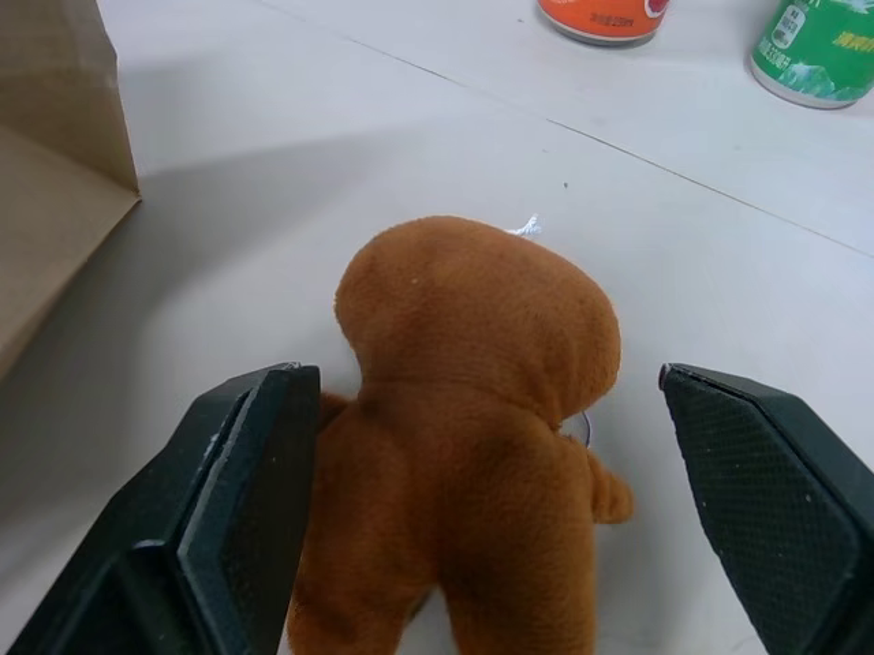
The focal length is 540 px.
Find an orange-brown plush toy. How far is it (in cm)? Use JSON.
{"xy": [473, 321], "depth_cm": 11.2}
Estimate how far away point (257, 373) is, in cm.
8.4
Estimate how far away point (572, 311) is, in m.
0.117
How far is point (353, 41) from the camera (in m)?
0.252
